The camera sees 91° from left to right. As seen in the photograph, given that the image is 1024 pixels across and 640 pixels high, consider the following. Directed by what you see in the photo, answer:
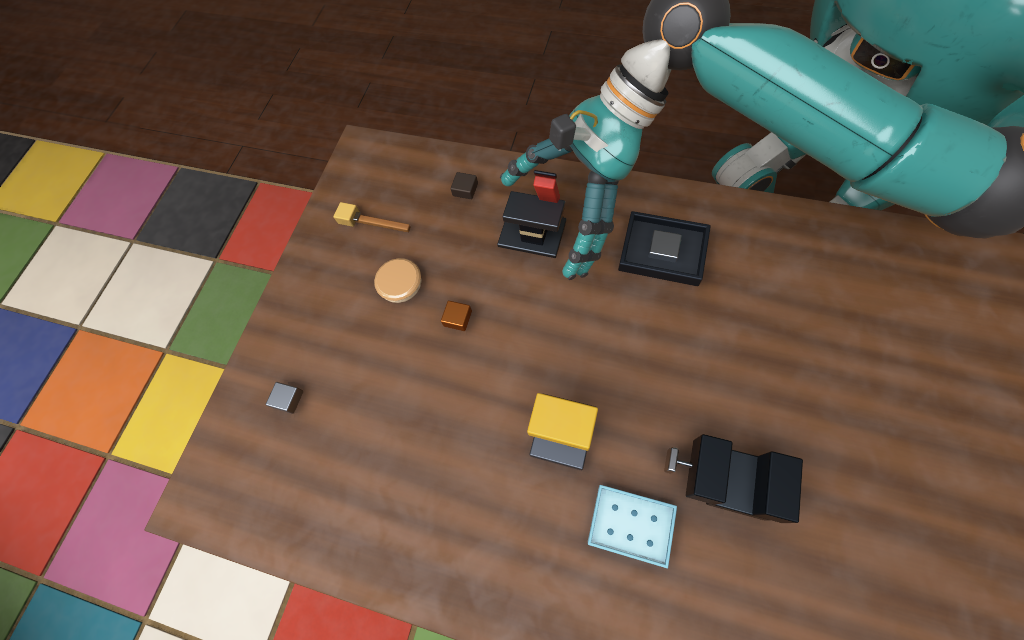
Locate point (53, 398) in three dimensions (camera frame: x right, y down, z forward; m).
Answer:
(-1.387, 0.238, 1.514)

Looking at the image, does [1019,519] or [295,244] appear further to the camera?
[295,244]

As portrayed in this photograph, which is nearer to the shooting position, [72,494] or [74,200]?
[72,494]

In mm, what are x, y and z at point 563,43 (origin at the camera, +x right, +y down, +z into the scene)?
(200, -1072, 1940)

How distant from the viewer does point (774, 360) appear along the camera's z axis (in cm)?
57.4

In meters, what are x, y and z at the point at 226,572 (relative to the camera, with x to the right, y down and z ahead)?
(-0.732, 0.647, 1.282)

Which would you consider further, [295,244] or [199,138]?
[199,138]

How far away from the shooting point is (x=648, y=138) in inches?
68.10

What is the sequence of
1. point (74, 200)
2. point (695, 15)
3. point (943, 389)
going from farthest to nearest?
point (74, 200)
point (943, 389)
point (695, 15)

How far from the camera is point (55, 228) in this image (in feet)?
5.802

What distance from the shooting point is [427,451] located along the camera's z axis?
56.9cm

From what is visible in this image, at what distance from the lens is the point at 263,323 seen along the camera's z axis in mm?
650

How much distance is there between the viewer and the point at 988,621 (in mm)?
464

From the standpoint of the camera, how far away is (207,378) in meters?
1.495

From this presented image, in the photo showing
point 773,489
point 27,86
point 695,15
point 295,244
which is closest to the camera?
point 695,15

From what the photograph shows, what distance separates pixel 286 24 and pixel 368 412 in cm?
219.7

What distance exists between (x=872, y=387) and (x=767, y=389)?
112 millimetres

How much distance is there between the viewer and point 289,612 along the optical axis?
1.234 metres

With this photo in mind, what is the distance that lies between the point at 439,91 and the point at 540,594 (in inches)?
72.03

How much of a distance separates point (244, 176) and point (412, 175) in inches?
55.63

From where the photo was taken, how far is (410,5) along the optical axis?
2.102 metres

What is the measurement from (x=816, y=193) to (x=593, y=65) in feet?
2.991

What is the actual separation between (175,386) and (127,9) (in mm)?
1917
